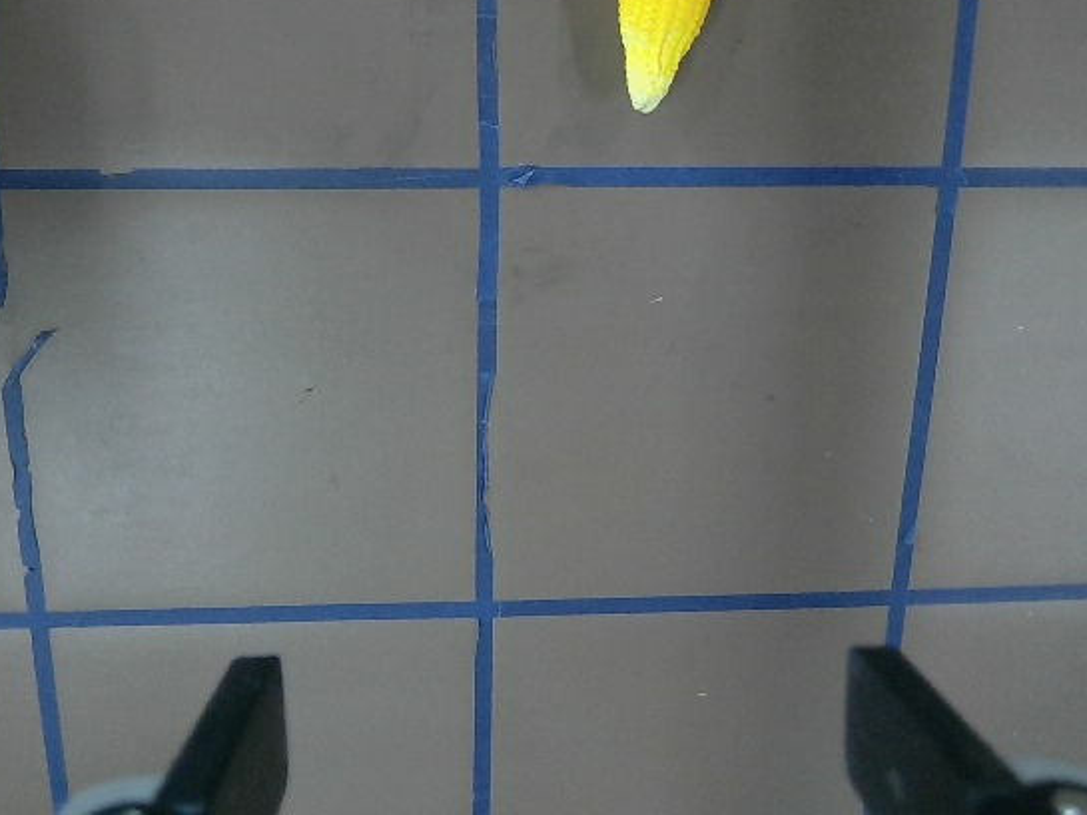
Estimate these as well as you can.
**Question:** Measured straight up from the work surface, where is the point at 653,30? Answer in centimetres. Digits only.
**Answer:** 3.4

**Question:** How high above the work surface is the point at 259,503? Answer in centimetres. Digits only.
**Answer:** 0.0

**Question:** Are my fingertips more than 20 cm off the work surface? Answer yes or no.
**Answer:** Yes

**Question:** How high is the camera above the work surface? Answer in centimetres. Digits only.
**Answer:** 47.2

